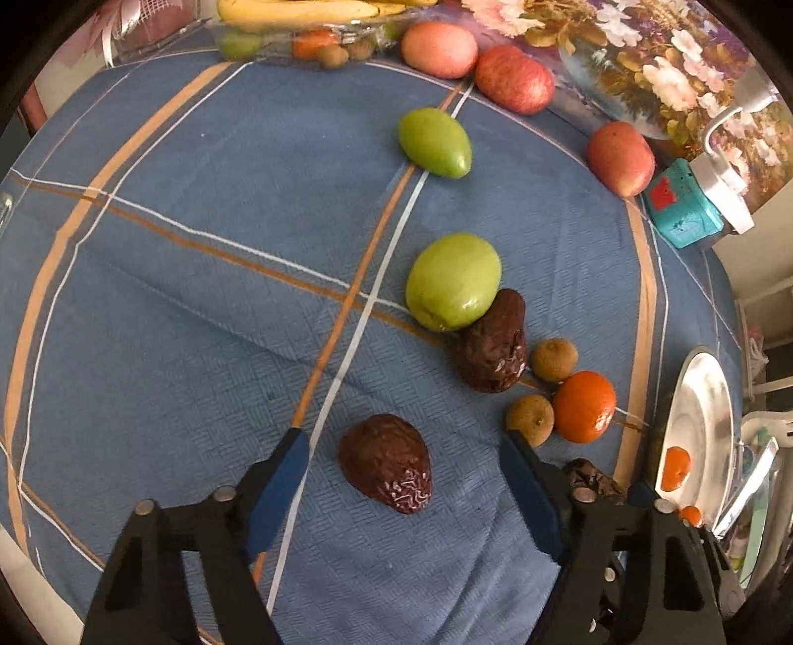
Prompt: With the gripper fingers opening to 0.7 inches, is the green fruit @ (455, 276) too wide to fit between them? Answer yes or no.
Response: yes

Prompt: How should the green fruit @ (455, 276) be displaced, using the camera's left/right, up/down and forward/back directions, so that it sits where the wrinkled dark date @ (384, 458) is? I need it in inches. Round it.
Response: 1 left, 3 down, 1 back

